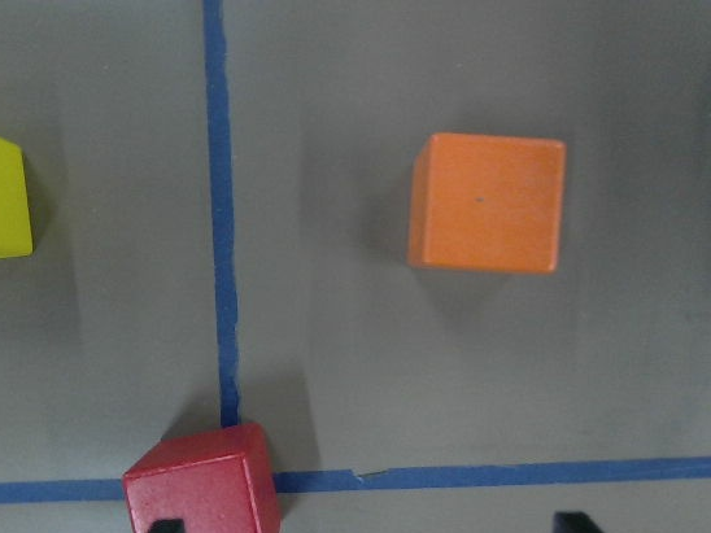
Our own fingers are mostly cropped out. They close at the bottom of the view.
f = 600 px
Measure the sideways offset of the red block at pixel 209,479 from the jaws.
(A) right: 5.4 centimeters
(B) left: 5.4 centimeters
(B)

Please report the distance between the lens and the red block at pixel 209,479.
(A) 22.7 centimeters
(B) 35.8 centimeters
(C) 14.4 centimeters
(A)

